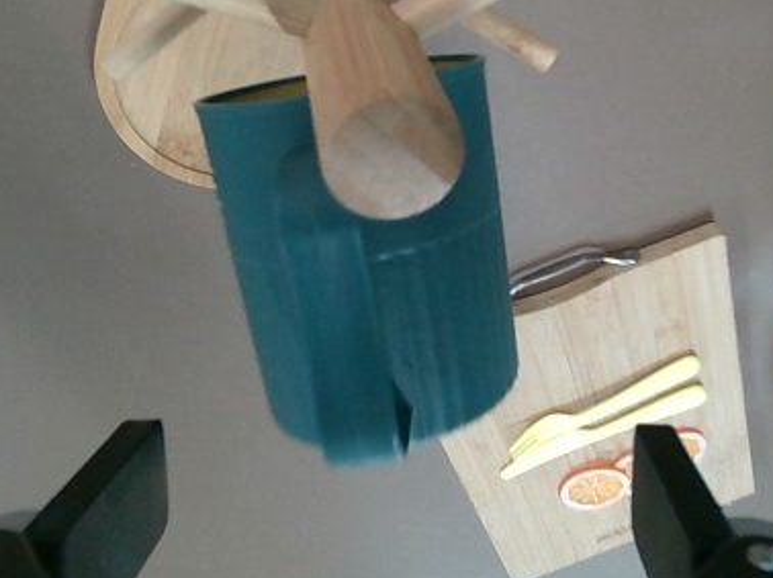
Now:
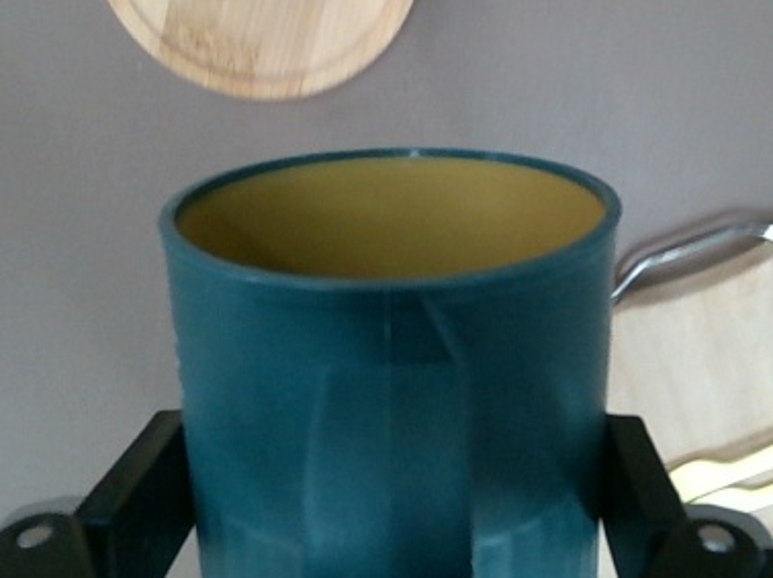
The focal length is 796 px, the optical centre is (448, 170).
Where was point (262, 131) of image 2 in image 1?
hidden
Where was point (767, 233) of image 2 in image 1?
[607, 259]
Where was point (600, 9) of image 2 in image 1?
[492, 115]
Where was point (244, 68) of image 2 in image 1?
hidden
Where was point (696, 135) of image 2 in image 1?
[559, 197]
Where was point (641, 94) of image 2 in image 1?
[520, 171]
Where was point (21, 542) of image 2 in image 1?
on the gripper
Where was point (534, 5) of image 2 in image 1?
hidden
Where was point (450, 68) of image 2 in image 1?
hidden
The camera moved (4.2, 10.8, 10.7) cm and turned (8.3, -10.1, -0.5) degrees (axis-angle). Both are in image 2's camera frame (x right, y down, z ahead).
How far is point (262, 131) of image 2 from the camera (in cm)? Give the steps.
In image 1: hidden, so can't triangulate
Depth by eye ≈ 36.6 cm
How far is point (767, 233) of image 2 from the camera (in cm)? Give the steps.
In image 1: (607, 259)
Lens distortion: small
With the camera's turn undone = (607, 259) rotated by (-8.3, 10.1, 0.5) degrees = (766, 389)
Shift in y = 389 − 233 = 156 px
Pixels from centre = 389 − 170 = 219 px
Depth = (focal length × move down − pixels from centre × move ahead) ÷ shift = (796 × 10.8 − 219 × 10.7) ÷ 156 = (8596.8 − 2343.3) ÷ 156 = 6253.5 ÷ 156 = 40.1 cm
